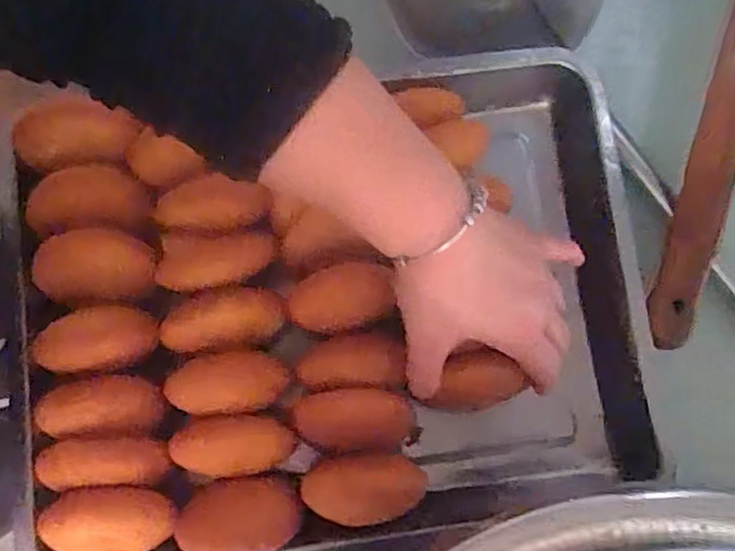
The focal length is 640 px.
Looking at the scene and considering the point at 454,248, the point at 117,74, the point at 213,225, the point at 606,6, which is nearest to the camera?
the point at 117,74

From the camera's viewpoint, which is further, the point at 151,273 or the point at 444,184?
the point at 151,273

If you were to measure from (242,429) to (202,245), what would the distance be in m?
0.127

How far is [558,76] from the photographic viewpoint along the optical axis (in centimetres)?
48.0

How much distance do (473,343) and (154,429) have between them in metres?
0.218

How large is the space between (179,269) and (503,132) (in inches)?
10.84

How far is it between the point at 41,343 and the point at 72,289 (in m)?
0.045

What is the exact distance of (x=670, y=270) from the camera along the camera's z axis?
1.578 feet

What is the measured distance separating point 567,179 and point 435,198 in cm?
20.5

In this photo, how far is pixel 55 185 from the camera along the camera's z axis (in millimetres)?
437

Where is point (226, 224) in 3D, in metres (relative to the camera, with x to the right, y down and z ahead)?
(-0.097, -0.035, 0.440)

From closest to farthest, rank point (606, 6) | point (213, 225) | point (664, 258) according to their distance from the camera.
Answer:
1. point (213, 225)
2. point (664, 258)
3. point (606, 6)

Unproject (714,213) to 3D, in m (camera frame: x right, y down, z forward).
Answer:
(0.256, -0.046, 0.471)

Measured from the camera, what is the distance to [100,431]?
0.412m

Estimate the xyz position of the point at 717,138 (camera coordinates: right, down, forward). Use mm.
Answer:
(264, -104, 482)

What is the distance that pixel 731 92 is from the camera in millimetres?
481

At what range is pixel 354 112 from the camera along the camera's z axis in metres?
0.331

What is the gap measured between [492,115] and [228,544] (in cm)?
36.8

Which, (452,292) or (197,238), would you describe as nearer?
(452,292)

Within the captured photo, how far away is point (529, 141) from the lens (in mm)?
514

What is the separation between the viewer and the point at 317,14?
1.033 feet

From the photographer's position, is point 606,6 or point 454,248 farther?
point 606,6

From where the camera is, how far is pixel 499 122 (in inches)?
20.20
